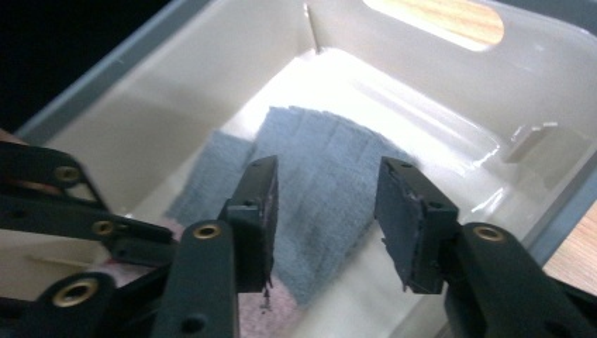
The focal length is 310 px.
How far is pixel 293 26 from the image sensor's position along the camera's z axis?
0.221 meters

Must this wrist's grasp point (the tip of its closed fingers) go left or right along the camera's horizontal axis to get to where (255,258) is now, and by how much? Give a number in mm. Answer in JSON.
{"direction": "left", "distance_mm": 19}

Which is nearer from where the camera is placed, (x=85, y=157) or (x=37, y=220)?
(x=37, y=220)

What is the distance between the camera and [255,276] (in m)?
0.076

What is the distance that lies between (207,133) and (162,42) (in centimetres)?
7.1

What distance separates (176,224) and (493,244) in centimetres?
17.2

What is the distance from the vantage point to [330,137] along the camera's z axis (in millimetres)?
183

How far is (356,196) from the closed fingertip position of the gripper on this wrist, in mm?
59

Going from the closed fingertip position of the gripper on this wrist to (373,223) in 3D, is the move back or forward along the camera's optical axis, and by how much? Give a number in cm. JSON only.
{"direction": "forward", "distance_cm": 6.0}

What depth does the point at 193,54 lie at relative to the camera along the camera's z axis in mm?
185

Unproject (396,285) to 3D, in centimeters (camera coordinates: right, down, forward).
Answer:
(5.1, 6.0, 15.8)

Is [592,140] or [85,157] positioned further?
[85,157]

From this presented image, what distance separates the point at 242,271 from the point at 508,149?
6.55 inches

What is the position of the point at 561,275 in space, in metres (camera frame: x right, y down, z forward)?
(0.127, 0.051, 0.146)

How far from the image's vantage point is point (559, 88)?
0.417 feet

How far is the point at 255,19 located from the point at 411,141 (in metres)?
0.128

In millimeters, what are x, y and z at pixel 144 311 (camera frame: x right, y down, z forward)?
(-30, 28, 60)

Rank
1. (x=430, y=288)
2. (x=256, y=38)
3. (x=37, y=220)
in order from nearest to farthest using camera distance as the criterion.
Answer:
(x=430, y=288) < (x=37, y=220) < (x=256, y=38)

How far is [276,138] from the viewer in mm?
193

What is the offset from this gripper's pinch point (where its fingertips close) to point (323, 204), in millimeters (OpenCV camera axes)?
(5, 13, 56)

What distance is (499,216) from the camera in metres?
0.163

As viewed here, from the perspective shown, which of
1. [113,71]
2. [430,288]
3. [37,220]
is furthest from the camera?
[113,71]

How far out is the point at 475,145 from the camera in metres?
0.179

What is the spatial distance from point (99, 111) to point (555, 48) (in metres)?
0.217

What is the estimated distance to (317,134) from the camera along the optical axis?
0.610 feet

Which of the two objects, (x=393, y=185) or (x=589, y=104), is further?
(x=589, y=104)

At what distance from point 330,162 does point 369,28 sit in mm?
90
